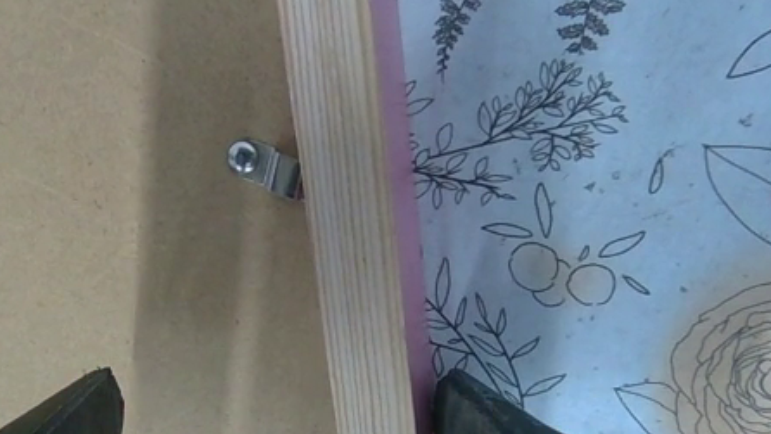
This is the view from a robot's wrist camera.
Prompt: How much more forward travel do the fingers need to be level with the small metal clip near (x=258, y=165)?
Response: ~3.0 cm

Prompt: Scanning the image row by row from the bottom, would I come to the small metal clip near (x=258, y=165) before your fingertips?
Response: no

